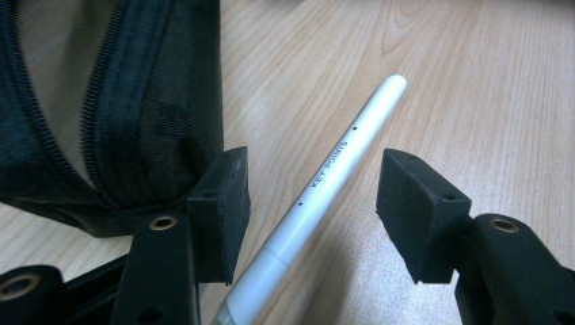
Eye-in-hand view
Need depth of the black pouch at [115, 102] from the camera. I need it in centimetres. about 7.6 cm
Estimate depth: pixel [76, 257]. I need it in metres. about 0.118 m
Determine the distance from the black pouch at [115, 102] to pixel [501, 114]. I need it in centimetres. about 18.4 cm
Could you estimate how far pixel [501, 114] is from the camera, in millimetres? about 160 mm
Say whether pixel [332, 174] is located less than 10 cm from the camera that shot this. no
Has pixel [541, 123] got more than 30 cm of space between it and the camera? no
